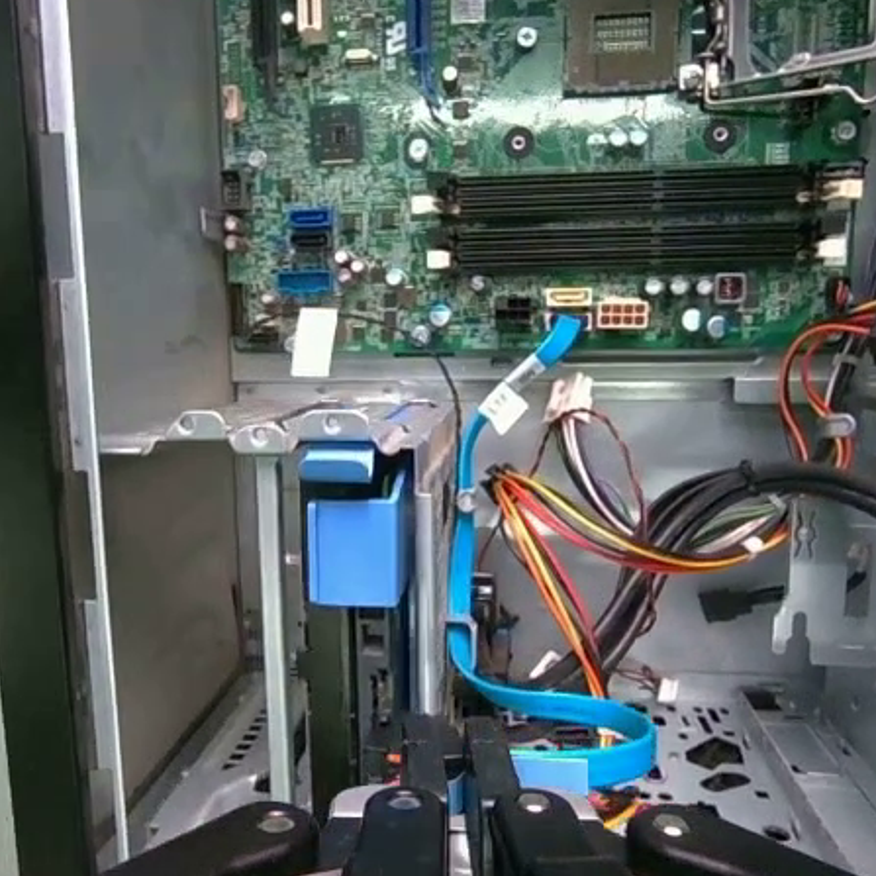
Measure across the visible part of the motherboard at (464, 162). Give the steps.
True span ≈ 24.1 cm
Opposite edges: (224, 162), (859, 162)
Span in pixels = 859 - 224 = 635 px
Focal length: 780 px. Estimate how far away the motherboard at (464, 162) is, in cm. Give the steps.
Distance = focal length · true span / span in pixels = 780 · 24.1 / 635 = 29.6 cm
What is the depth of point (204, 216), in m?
0.303
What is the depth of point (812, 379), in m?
0.298
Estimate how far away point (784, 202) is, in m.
0.284
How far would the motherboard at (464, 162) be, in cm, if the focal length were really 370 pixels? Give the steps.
Distance = focal length · true span / span in pixels = 370 · 24.1 / 635 = 14.0 cm
